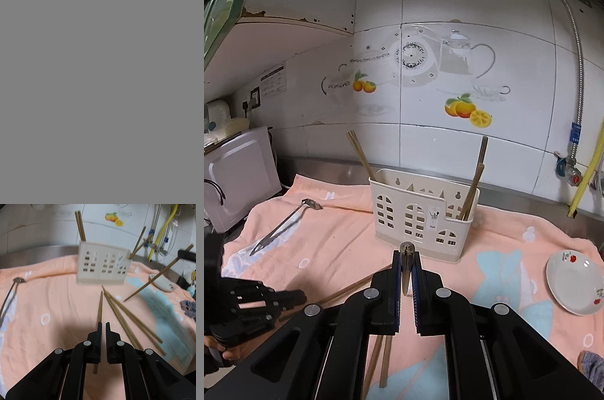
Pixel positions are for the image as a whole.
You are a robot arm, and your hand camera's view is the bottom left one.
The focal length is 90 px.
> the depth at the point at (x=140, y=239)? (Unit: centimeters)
Approx. 23.6 centimeters
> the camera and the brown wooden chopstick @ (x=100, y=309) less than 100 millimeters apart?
No
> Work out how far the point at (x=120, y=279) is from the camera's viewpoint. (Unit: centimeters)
Approx. 34.3 centimeters
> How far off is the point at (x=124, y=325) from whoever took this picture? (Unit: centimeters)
Approx. 20.1 centimeters
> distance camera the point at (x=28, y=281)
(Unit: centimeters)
Approx. 25.1 centimeters
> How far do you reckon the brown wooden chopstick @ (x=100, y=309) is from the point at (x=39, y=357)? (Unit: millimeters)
Approx. 175 millimeters
